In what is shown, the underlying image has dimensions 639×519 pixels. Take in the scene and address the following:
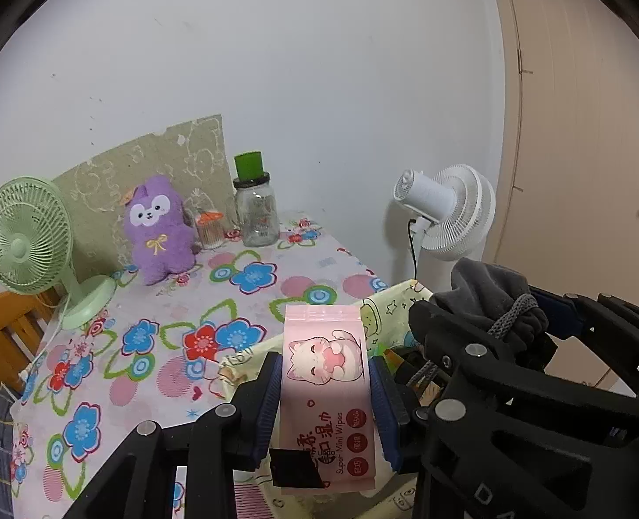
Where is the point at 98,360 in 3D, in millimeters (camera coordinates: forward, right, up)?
(294, -349, -144)

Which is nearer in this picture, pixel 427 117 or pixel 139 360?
pixel 139 360

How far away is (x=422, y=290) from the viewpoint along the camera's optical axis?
238 mm

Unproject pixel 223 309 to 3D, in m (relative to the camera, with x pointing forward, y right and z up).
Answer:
(0.382, -0.145, -0.072)

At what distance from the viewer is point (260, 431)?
0.223 feet

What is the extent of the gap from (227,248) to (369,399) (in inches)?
19.83

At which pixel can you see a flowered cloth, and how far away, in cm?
(144,335), 34.0 cm

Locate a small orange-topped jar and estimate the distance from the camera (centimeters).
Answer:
(210, 227), 53.1 centimeters

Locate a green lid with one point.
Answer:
[248, 166]

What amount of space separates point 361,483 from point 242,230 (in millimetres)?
497

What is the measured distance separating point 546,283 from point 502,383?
1143 millimetres

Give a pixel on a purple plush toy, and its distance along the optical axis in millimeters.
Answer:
[157, 231], 446 millimeters

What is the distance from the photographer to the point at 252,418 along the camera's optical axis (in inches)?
2.74

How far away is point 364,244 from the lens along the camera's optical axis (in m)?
0.846

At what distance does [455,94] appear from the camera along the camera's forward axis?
710 millimetres

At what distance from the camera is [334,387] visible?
105 millimetres

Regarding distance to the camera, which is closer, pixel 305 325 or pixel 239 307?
pixel 305 325

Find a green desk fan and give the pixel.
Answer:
[25, 243]

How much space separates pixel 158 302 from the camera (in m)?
0.409

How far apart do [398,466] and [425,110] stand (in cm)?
89.1

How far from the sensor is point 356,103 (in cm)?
62.0

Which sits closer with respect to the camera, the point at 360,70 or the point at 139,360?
the point at 139,360
